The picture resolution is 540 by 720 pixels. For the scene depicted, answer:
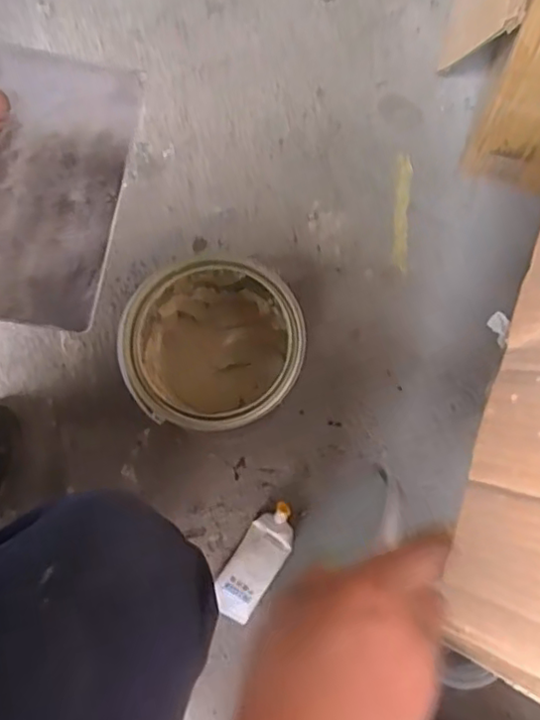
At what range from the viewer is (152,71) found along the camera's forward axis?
29.24 inches

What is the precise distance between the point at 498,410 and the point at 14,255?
12.55 inches

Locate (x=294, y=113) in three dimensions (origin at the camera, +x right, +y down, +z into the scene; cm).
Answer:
(2.9, -30.0, 75.9)

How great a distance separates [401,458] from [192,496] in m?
0.23

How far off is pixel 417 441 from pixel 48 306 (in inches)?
18.03

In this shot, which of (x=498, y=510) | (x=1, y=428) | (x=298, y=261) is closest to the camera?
(x=498, y=510)

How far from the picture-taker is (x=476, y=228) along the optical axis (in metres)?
0.72

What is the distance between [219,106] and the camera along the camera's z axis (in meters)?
0.77

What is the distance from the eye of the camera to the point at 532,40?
1.741 feet

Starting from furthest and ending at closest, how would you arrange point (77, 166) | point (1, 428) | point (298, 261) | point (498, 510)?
1. point (298, 261)
2. point (1, 428)
3. point (498, 510)
4. point (77, 166)

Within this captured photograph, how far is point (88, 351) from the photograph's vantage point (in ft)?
2.29

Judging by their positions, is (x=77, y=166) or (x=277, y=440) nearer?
(x=77, y=166)

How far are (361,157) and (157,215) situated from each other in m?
0.26

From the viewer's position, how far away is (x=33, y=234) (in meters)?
0.31

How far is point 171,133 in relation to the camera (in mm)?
751

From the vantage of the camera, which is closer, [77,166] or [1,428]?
[77,166]

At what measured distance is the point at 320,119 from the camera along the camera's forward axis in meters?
0.76

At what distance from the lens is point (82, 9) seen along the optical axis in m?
0.76

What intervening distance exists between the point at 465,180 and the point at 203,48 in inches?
14.36

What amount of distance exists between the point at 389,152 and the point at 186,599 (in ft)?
1.88

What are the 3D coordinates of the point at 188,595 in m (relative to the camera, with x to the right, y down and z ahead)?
(-0.054, 0.154, 0.409)

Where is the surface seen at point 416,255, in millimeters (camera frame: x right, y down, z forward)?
(168, -121, 724)

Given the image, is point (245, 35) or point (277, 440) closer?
point (277, 440)
